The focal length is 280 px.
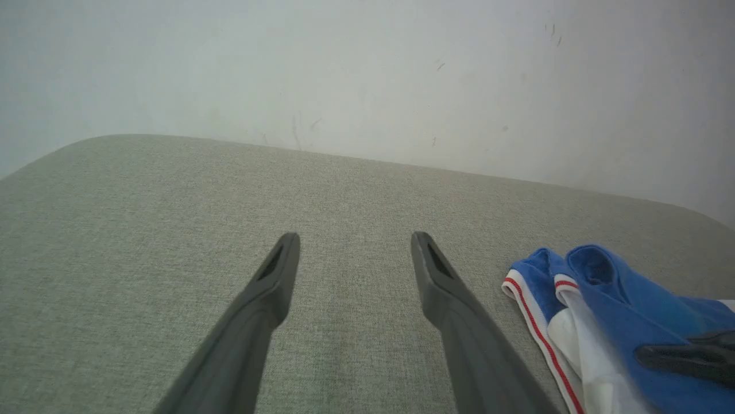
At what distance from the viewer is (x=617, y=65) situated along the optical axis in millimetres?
480

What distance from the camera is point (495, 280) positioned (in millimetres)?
228

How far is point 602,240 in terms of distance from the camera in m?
0.299

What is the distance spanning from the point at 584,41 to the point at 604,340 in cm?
51.1

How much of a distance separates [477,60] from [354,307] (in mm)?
463

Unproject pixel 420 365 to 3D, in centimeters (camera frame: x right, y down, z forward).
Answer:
(3.2, 9.8, 16.7)

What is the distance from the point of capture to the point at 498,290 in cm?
22.0

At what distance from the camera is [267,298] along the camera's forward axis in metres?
0.077

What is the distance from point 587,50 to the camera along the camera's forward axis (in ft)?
1.531

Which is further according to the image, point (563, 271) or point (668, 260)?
point (668, 260)

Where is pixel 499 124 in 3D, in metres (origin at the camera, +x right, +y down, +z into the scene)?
(0.254, -0.141, 0.540)

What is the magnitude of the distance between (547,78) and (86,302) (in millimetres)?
651

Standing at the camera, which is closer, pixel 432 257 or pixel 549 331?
pixel 432 257

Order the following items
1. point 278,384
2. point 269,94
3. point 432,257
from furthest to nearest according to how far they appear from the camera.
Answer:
1. point 269,94
2. point 278,384
3. point 432,257

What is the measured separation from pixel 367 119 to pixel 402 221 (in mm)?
309

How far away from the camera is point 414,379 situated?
0.160 meters

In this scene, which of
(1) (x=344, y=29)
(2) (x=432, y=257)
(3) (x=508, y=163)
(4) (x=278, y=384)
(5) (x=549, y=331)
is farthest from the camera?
(3) (x=508, y=163)

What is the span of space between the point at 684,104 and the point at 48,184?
97.5 cm

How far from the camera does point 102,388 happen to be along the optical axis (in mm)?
138

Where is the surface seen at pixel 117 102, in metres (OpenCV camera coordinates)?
(-0.457, -0.177, 0.511)

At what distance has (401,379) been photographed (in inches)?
6.29

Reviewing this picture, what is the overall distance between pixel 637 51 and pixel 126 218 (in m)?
0.755

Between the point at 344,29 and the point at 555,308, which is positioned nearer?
the point at 555,308
